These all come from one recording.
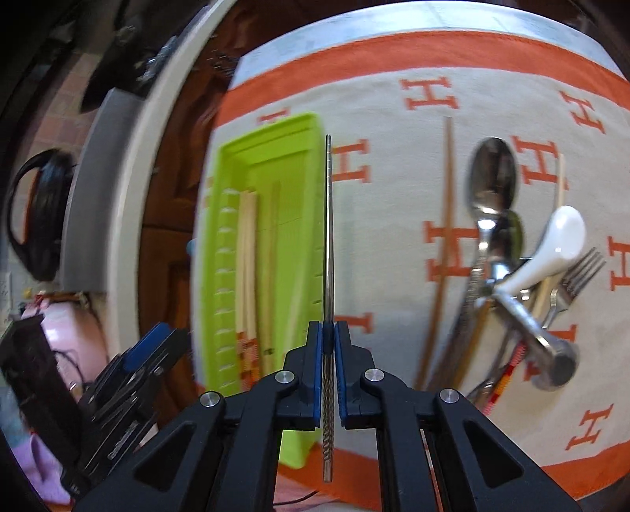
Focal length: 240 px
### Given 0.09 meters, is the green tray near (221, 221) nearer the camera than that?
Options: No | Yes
No

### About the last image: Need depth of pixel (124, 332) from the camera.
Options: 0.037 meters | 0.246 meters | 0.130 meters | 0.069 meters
0.246 meters

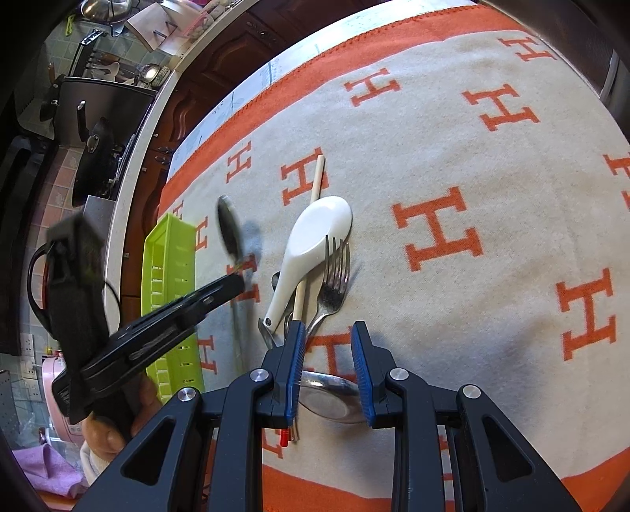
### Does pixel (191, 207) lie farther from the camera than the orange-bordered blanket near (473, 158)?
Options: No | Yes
Yes

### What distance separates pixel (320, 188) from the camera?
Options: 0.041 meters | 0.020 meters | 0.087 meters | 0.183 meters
0.183 meters

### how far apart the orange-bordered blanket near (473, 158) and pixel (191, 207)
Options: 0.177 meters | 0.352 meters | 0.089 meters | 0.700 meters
0.352 meters

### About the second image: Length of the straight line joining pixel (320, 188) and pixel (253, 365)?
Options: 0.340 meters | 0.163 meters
0.163 meters

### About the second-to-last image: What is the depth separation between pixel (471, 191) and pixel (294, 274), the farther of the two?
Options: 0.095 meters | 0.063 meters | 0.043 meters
0.063 meters

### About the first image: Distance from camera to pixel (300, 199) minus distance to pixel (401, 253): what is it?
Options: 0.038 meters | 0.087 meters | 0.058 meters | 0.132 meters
0.038 meters

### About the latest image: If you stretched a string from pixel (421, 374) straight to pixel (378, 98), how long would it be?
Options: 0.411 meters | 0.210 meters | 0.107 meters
0.210 meters

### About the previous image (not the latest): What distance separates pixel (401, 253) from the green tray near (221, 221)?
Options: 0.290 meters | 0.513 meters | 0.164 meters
0.164 meters

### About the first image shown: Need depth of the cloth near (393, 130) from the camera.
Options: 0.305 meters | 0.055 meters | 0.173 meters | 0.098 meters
0.173 meters

